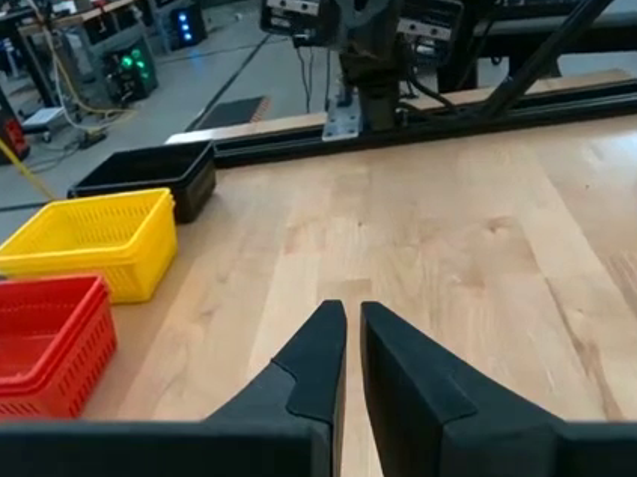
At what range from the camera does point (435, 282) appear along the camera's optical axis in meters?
0.42

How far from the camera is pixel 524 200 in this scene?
1.639ft

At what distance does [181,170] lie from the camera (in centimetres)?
64.2

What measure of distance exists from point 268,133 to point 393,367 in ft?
2.31

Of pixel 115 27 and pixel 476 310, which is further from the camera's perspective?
pixel 115 27

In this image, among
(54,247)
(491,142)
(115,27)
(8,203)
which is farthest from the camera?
(115,27)

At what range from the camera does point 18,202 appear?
2957mm

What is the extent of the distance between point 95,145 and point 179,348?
3.61m

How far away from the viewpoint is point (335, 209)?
0.56 metres

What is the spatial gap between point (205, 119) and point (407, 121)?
9.905ft

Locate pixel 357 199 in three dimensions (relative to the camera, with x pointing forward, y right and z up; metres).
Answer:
(0.567, 0.044, 0.045)

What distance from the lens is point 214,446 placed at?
0.04 m

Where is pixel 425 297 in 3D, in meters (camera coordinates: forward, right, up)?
(0.406, 0.088, -0.049)

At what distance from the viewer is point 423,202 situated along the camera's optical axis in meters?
0.53

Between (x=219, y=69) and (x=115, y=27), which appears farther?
(x=219, y=69)

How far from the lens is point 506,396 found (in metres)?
0.06

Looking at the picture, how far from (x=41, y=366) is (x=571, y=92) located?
0.69 m

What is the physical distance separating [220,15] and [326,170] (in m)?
5.28

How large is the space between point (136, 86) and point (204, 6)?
4.771 feet

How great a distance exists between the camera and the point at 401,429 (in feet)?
0.24

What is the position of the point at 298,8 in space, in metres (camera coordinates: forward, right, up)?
(0.451, -0.019, 0.213)

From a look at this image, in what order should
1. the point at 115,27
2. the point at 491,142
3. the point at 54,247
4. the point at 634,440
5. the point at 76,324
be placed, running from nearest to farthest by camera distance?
the point at 634,440 < the point at 76,324 < the point at 54,247 < the point at 491,142 < the point at 115,27

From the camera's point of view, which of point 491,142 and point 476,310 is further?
point 491,142
